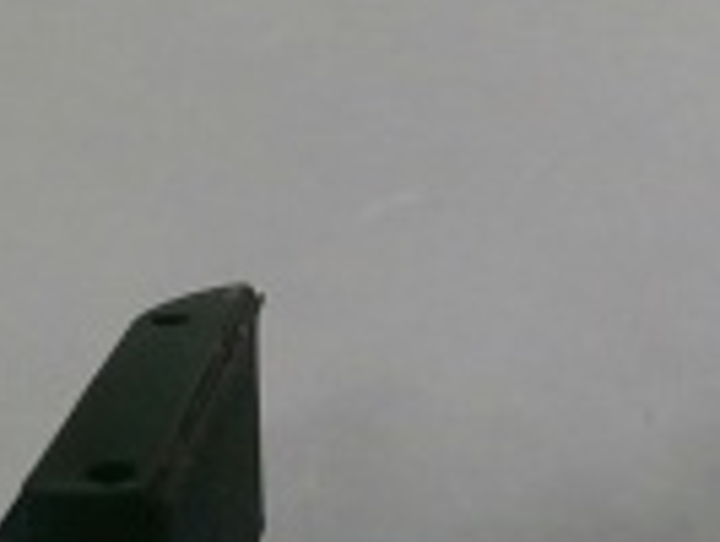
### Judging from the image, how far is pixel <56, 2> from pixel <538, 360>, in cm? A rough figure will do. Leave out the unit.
11

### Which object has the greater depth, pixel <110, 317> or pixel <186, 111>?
pixel <186, 111>

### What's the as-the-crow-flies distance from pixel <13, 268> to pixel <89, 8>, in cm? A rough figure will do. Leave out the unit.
6

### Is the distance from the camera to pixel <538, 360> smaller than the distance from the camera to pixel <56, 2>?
Yep.

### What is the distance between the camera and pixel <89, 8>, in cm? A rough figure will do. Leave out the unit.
21

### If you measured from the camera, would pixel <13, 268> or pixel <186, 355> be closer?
pixel <186, 355>

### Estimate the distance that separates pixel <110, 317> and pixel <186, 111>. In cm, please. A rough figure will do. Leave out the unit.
4

